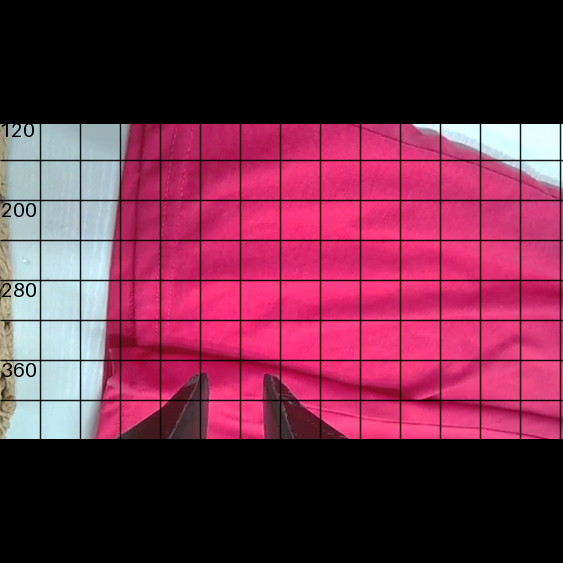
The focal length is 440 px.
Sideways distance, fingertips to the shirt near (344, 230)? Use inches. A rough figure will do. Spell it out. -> right two inches
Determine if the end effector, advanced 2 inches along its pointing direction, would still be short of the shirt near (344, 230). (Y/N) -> Y
